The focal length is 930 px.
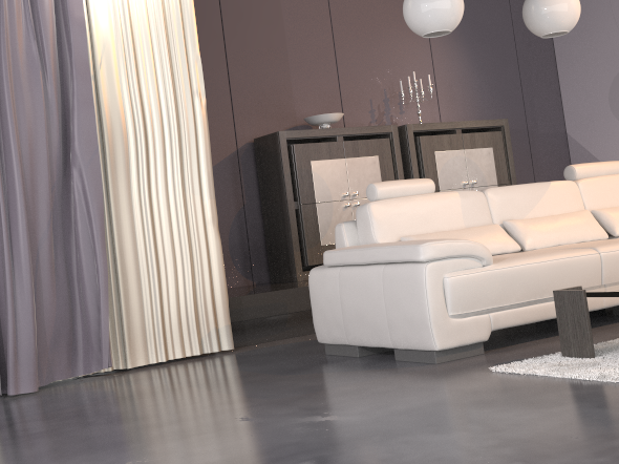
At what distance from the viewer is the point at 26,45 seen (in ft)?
15.4

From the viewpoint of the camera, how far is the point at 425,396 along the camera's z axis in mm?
3434

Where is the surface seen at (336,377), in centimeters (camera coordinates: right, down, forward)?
(11, 62, 408)

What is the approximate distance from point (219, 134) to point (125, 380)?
257 centimetres

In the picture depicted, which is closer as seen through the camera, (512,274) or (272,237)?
(512,274)

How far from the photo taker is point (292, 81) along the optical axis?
717cm

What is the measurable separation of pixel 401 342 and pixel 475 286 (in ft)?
1.37

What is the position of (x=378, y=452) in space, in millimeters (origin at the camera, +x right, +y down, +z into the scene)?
(188, 613, 2660)

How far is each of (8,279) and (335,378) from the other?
171 cm

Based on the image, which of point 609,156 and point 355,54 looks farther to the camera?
point 609,156

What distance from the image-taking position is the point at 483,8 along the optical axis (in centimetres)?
833

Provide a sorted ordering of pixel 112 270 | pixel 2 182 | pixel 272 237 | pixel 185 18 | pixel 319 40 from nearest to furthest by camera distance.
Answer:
pixel 2 182
pixel 112 270
pixel 185 18
pixel 272 237
pixel 319 40

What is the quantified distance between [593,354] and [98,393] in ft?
7.18

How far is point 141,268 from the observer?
514 centimetres

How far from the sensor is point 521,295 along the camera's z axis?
14.4 ft

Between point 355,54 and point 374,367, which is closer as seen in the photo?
point 374,367

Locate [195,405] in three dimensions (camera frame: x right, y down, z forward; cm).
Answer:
(-46, 69, 373)

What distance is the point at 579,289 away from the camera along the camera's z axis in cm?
396

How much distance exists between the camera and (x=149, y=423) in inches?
136

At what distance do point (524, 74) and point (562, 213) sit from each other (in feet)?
10.9

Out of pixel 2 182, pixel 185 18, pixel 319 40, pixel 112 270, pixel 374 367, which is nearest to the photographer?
pixel 374 367

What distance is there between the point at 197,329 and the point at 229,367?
2.03ft

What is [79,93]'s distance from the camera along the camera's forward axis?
15.9 feet
